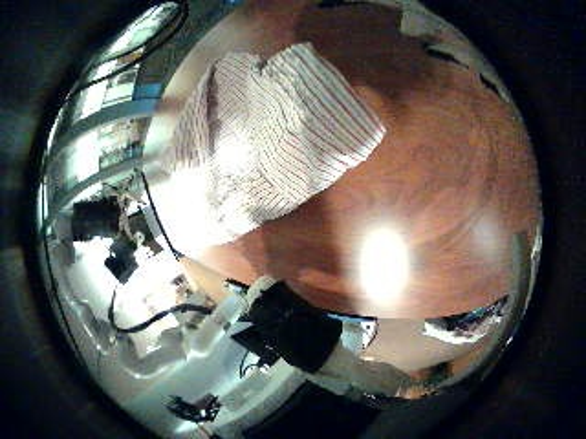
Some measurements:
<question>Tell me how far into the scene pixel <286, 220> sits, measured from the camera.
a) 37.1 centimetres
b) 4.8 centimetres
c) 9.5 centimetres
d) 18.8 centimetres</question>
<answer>d</answer>
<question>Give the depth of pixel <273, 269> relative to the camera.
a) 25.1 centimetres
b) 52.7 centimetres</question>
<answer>a</answer>
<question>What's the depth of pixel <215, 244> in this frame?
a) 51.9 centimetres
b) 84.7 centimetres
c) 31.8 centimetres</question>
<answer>c</answer>
